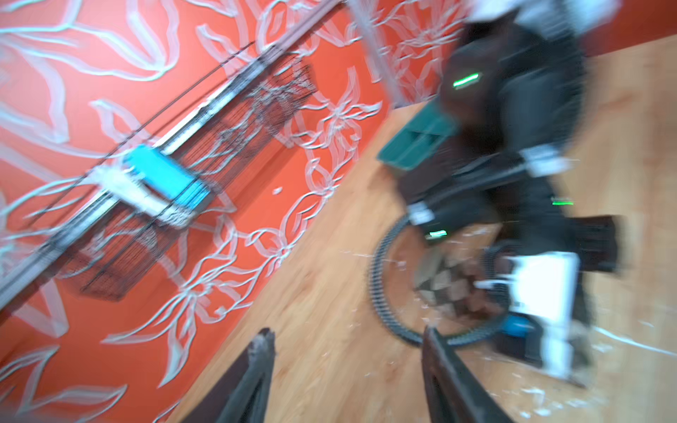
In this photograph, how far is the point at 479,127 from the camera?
0.167m

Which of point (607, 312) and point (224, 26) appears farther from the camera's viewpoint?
point (224, 26)

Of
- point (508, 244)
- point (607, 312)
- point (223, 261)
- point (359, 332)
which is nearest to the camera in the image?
point (508, 244)

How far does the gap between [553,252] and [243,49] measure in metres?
0.721

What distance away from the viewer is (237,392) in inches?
2.62

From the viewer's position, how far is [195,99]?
552 millimetres

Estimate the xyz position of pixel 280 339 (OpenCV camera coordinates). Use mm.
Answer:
(-134, 269, 502)

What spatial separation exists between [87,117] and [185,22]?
27.6 cm

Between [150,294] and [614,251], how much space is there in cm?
75.9

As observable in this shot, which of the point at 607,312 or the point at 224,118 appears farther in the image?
the point at 224,118

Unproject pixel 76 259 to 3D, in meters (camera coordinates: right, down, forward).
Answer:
(-0.516, 0.101, 0.457)

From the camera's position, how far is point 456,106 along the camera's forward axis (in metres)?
0.179

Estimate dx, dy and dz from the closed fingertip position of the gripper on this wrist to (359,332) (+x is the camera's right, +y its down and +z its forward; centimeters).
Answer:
(2.9, 15.5, 31.2)

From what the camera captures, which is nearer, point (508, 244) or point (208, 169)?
point (508, 244)

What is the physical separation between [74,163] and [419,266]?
66.9 centimetres

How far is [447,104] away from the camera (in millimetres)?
188

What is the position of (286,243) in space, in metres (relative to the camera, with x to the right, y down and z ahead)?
(-0.174, 0.112, 0.731)

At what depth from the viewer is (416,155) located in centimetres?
56.1

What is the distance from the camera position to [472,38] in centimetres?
17.3

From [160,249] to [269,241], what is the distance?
25.5cm

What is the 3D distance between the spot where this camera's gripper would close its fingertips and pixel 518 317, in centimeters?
18.1

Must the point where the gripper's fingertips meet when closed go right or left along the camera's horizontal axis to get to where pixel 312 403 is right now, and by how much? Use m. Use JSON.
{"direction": "left", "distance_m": 0.049}

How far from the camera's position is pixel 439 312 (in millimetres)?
351

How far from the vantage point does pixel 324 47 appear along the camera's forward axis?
754mm

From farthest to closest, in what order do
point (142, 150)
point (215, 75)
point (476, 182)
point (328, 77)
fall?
point (328, 77)
point (215, 75)
point (142, 150)
point (476, 182)

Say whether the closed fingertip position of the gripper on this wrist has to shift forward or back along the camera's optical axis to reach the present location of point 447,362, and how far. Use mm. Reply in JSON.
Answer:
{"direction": "back", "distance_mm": 19}

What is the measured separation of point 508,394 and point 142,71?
31.05 inches
